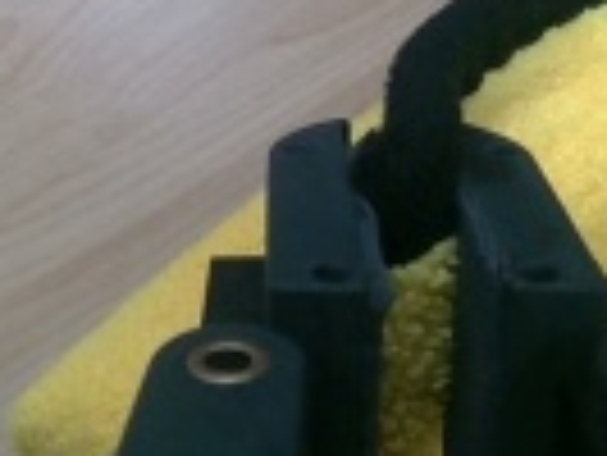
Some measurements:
Operator: Estimate the camera's range to the spot at (312, 307). (Unit: metres)
Robot: 0.079 m
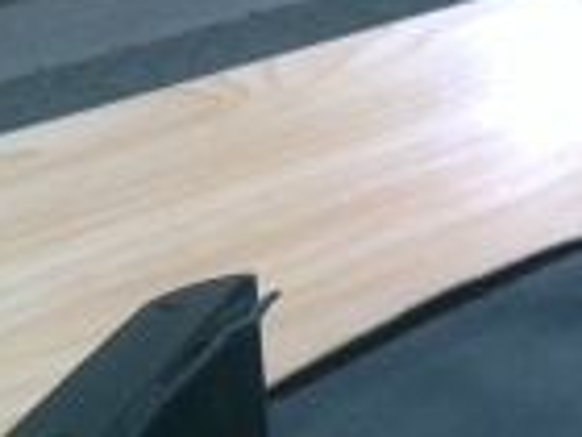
Operator: Estimate the camera's range to the spot at (172, 97). (Unit: metres)
Robot: 0.392 m
